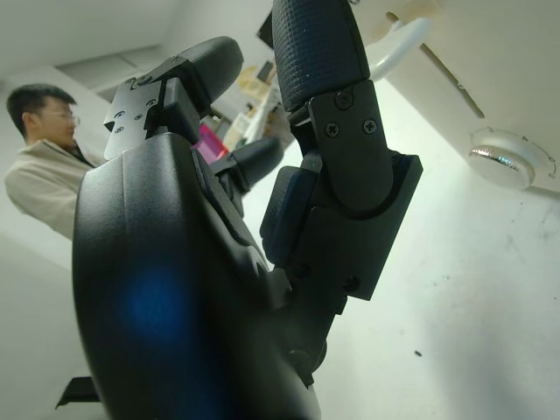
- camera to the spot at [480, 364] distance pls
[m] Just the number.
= 0.129
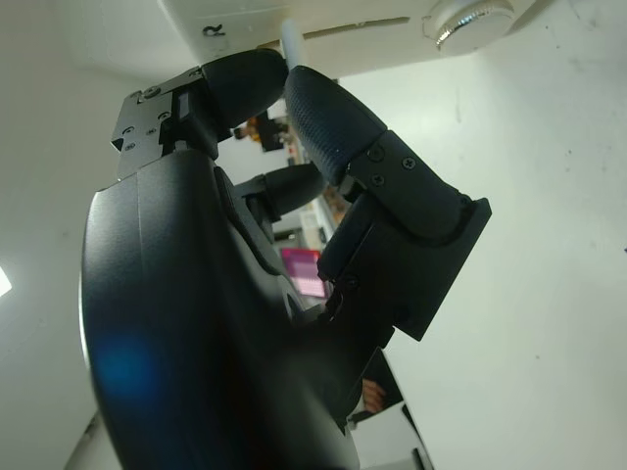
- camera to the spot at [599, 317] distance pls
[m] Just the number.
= 0.144
